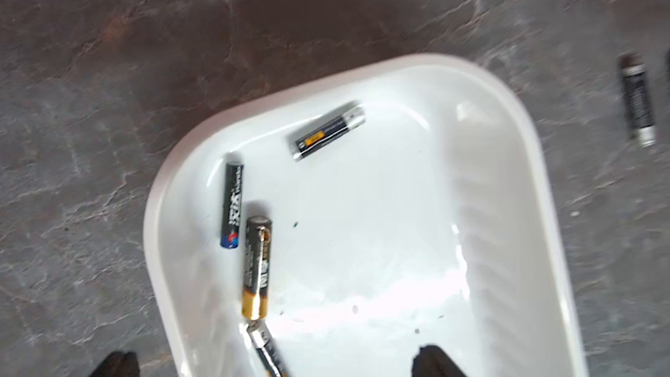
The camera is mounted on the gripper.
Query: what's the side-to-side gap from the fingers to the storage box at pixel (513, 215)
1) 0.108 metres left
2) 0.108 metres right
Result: 2) 0.108 metres right
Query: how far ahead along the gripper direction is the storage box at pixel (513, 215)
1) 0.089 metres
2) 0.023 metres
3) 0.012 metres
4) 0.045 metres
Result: 1) 0.089 metres
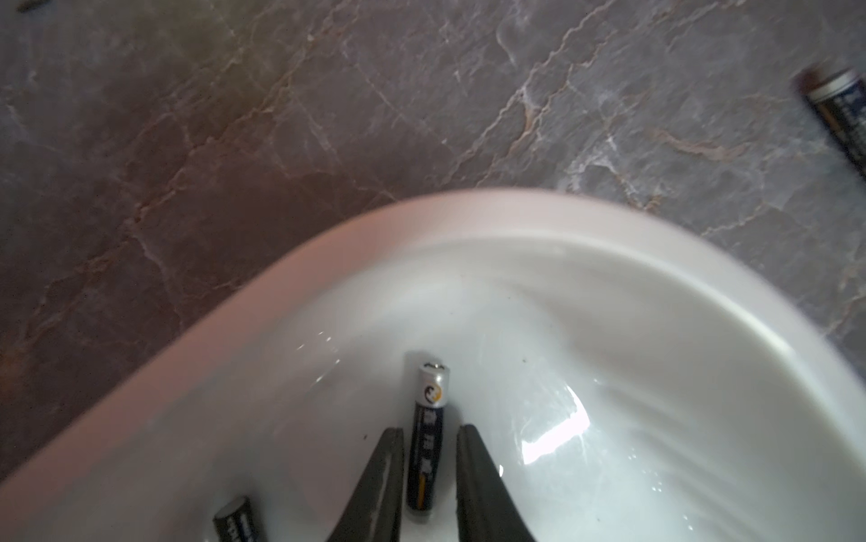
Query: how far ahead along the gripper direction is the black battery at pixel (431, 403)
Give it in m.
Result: 0.006 metres.
